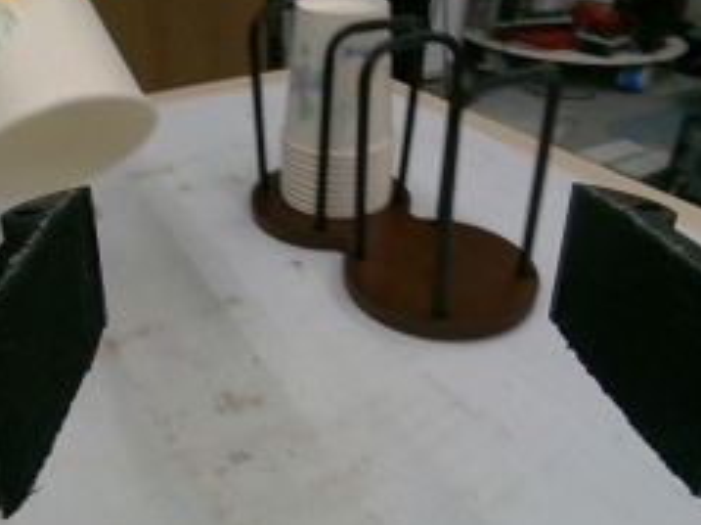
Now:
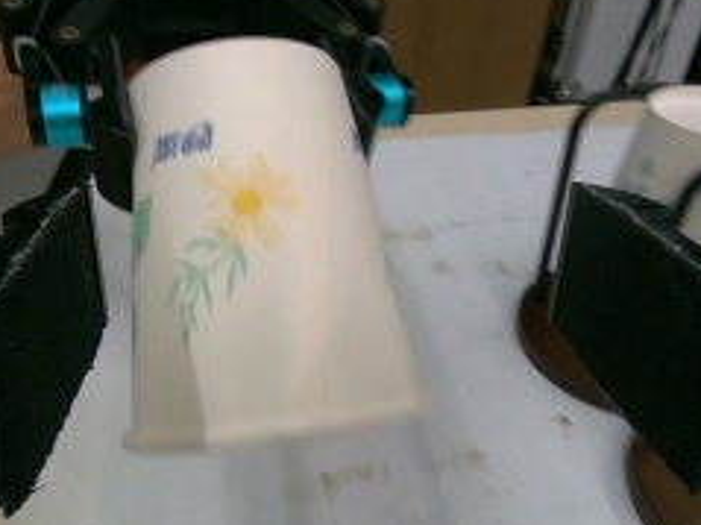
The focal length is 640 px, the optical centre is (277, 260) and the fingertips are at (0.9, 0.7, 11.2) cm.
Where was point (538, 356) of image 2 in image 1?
[270, 226]
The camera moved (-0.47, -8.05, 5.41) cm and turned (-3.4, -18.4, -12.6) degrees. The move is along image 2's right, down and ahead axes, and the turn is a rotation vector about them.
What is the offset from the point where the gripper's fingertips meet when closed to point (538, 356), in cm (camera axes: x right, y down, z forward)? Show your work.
In image 1: (270, 226)
Lens distortion: small
Without the rotation = (270, 226) rotated by (3.4, 18.4, 12.6) degrees = (494, 208)
Disparity in y = 208 − 356 = -148 px
Pixels from centre = 208 − 260 = -52 px
Depth = (focal length × move down − pixels from centre × move ahead) / disparity = (640 × (-8.05) − (-52) × 5.41) / (-148) = (-5152 − (-281.32)) / (-148) = -4870.68 / (-148) = 32.9 cm
Right of the camera = (x − centre x) × depth / focal length = (538 − 277) × 32.9 / 640 = 13.4 cm
Down from the camera = (y − centre y) × depth / focal length = (356 − 260) × 32.9 / 640 = 4.9 cm
Offset = (right, down, depth) − fingertips = (13.4, 4.9, 32.9) − (0.9, 0.7, 11.2) = (12.5, 4.2, 21.7) cm
Is that point where the fingertips would close? no
